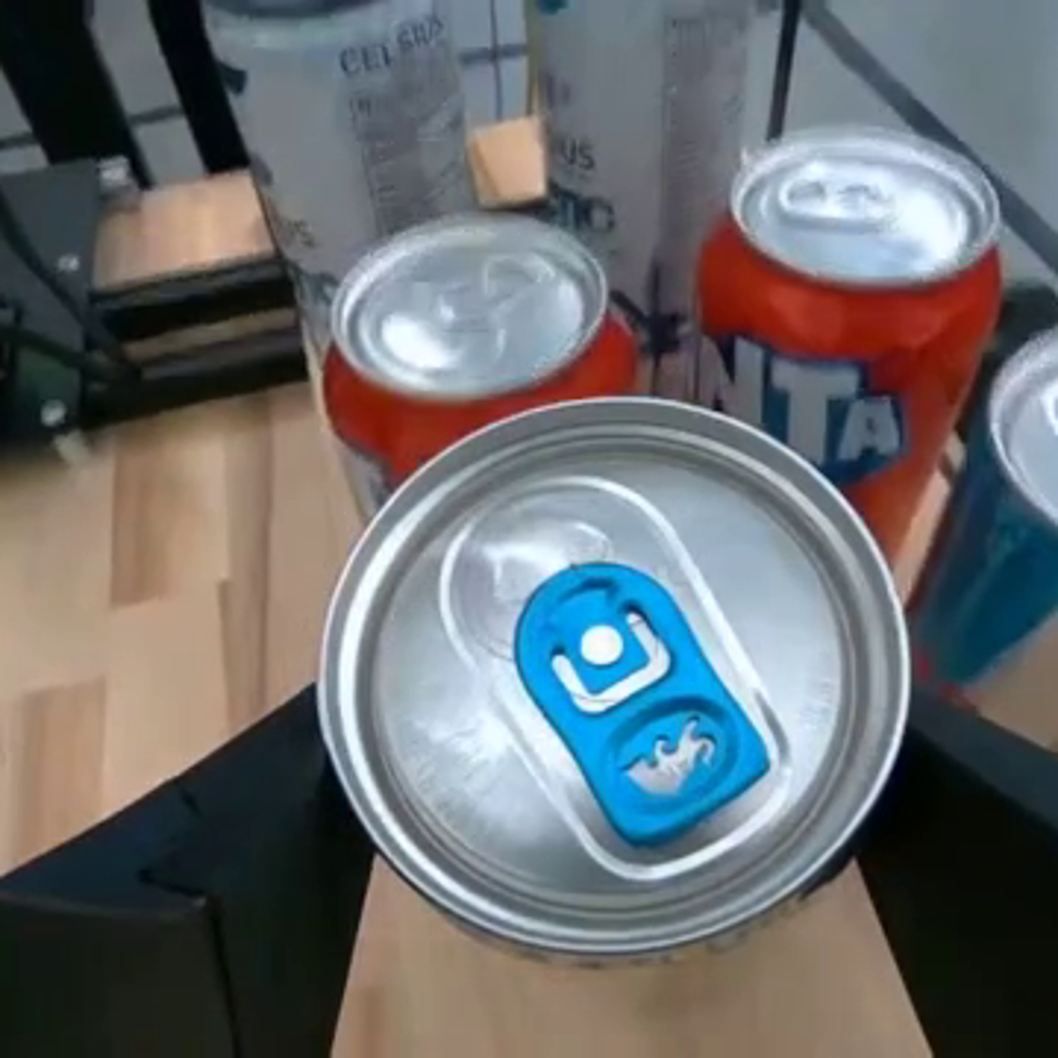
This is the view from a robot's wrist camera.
Suppose someone rolled the white can near 342,74 directly at the beverage can near 615,662. Would it head toward the left or right of the photo?
(1) left
(2) right
2
Moving straight from the camera at a steady speed, which of the beverage can near 615,662 or the orange can near 480,336 would be reached later?
(1) the orange can
(2) the beverage can
1
To tow the beverage can near 615,662 over to the white can near 342,74, which way should the robot drag it, left or right?
(1) right
(2) left
2
Turn the image a quarter turn counterclockwise. Which of the orange can near 480,336 or the beverage can near 615,662 would then be further left?
(1) the beverage can
(2) the orange can
2
If both were identical tools, which would look smaller to this wrist camera, the beverage can near 615,662 or the orange can near 480,336?
(1) the beverage can
(2) the orange can
2
